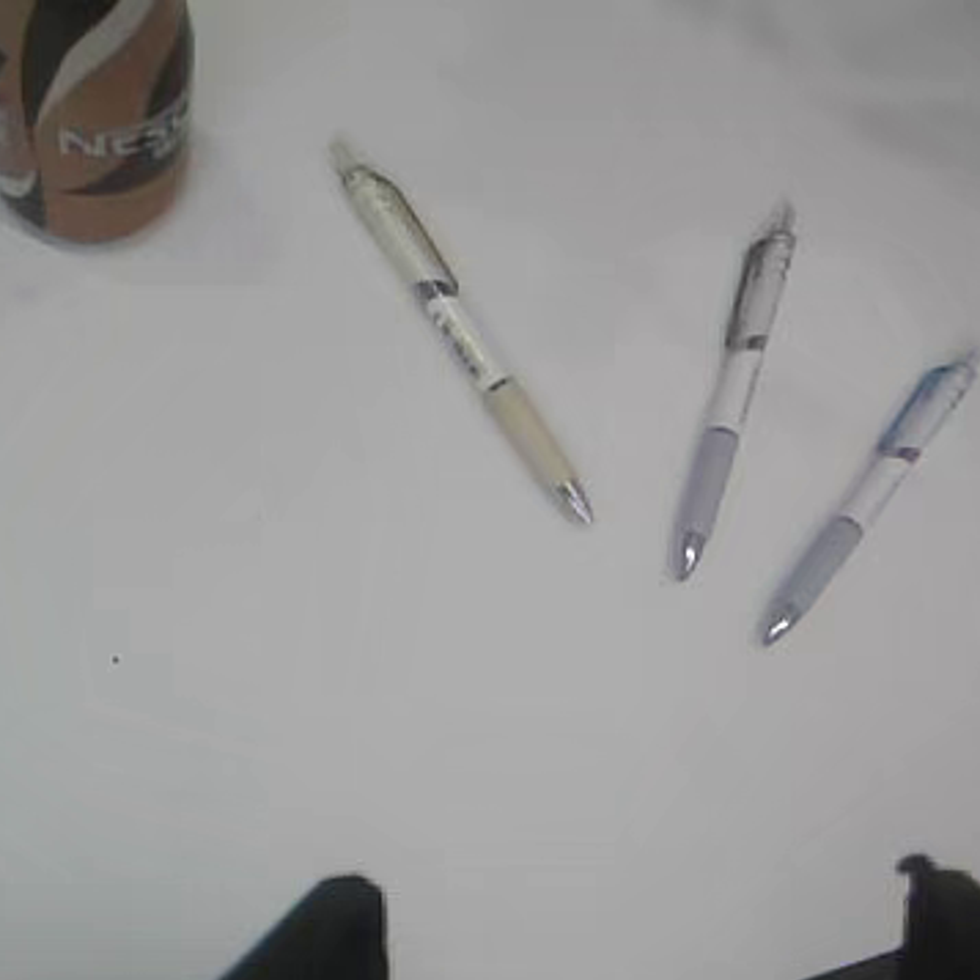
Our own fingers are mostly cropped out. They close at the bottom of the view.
Prompt: Is the pens beyond where the jaws end up after a 17cm advance along their pointing direction? Reply YES or NO.
Response: YES

Prompt: Which direction, left or right, aligns the end effector with the pens?
Response: My answer: right.

